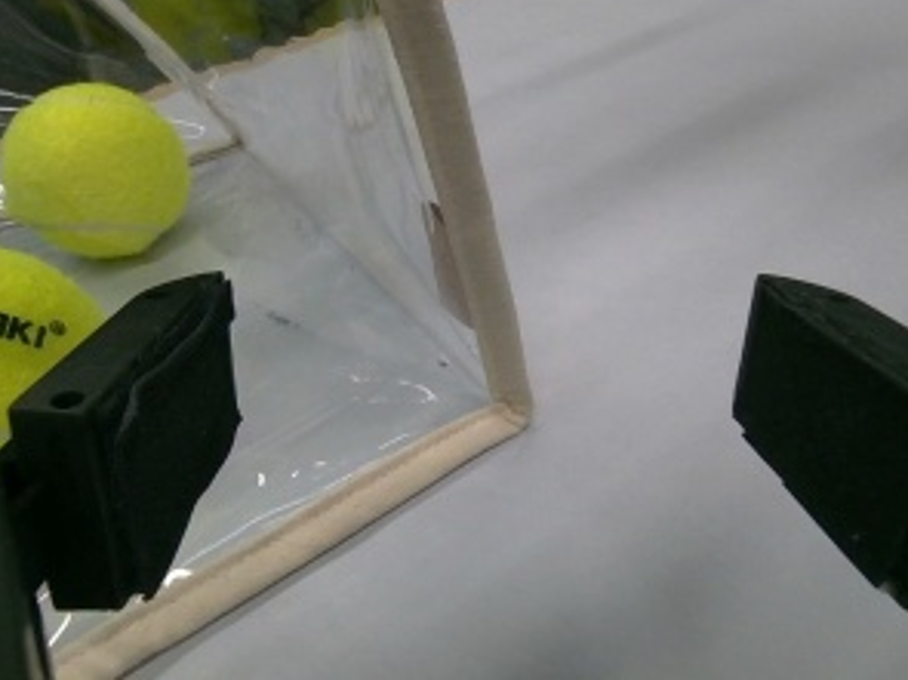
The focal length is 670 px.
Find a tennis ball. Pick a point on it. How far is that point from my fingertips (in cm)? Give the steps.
Where the fingertips would meet: pixel (499, 323), depth: about 11.2 cm
Tennis ball: pixel (93, 152), depth: about 24.0 cm
Ahead = object depth - fingertip depth = 24.0 - 11.2 = 12.8 cm
Right of the fingertips: about -13.5 cm
Down from the fingertips: about -5.9 cm
Distance = sqrt(ahead^2 + right^2 + down^2) = sqrt(12.8^2 + (-13.5)^2 + (-5.9)^2) = 19.5 cm
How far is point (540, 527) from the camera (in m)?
0.155
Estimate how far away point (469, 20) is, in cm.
46.8
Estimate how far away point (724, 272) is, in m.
0.219
